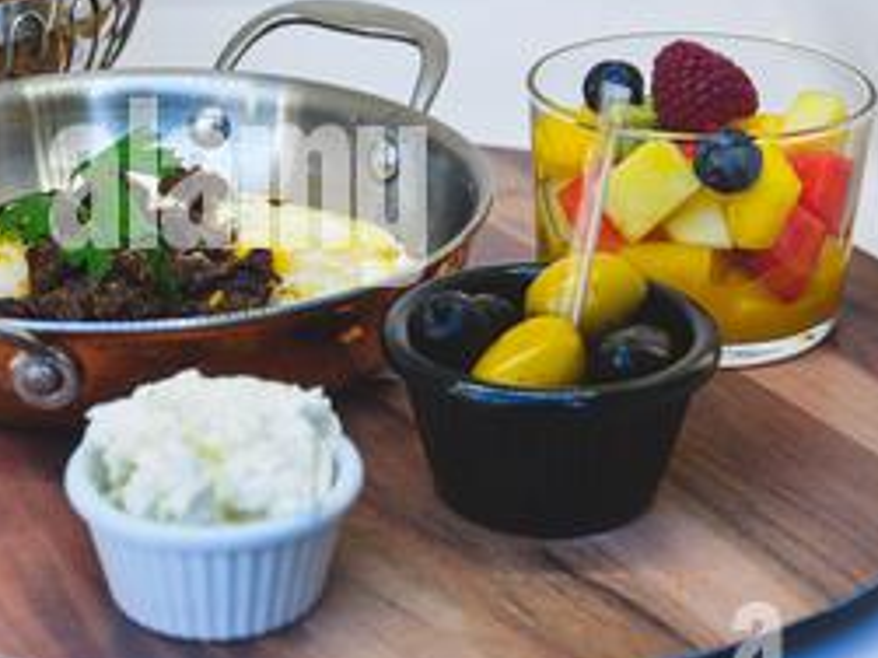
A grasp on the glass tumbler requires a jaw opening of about 100 millimeters.
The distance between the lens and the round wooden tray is 911 millimeters.
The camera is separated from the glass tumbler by 990 millimeters.
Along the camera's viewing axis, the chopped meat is 998 millimeters out.
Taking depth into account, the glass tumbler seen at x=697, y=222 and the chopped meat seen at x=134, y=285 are 159 millimeters apart.
